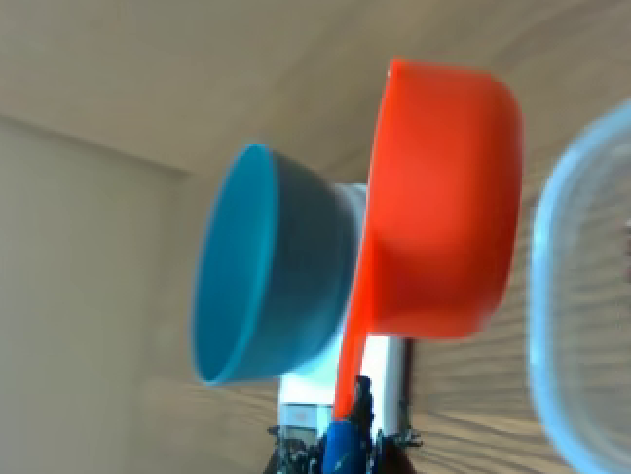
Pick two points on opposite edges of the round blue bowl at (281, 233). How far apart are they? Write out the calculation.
True size ≈ 13.7 cm
Edge pixels: (255, 379), (296, 162)
Size in the image = √((296 - 255)² + (379 - 162)²) = 221 px
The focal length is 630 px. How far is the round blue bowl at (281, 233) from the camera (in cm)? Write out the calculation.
Depth = focal length · true size / size in the image = 630 · 13.7 / 221 = 39.1 cm
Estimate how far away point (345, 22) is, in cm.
63.4
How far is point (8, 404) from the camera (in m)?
1.056
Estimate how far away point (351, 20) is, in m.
0.625
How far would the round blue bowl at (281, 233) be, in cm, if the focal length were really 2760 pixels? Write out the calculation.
Depth = focal length · true size / size in the image = 2760 · 13.7 / 221 = 171.1 cm
